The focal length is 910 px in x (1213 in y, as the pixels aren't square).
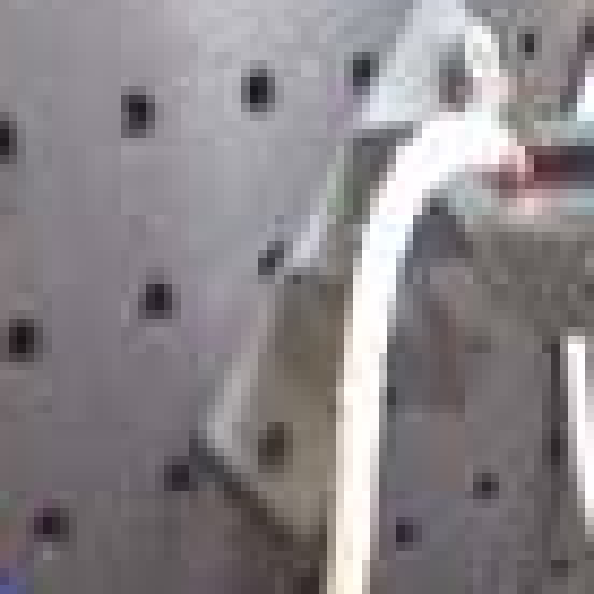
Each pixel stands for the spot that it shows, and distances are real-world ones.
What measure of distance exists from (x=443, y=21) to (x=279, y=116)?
41mm

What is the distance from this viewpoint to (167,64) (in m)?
0.149

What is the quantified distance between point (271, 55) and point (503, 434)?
8.5 centimetres

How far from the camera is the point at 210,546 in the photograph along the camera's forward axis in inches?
6.29

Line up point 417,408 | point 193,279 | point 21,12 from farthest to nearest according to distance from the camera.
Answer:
1. point 417,408
2. point 193,279
3. point 21,12

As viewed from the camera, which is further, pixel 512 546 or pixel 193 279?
pixel 512 546

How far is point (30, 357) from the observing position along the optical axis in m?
0.144

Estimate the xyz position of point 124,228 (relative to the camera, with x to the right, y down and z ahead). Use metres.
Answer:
(-0.028, -0.008, 0.147)

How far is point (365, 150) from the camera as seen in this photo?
0.164m

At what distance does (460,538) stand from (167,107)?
9.7 centimetres

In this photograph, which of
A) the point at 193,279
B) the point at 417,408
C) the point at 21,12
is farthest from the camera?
the point at 417,408

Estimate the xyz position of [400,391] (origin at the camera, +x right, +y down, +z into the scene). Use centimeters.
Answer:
(1.9, 1.3, 16.7)

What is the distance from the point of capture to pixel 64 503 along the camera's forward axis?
14.4 centimetres

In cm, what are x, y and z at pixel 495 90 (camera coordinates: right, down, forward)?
(4.2, -3.3, 18.8)

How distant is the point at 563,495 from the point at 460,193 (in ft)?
0.290

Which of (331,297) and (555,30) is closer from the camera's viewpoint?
(331,297)

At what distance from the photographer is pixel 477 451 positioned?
0.196 meters

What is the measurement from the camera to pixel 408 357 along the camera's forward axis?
0.501 feet

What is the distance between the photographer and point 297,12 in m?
0.163

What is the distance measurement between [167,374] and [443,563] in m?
0.074

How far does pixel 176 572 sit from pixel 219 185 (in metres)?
0.052

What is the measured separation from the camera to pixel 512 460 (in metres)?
0.202

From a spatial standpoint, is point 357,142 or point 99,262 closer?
point 99,262
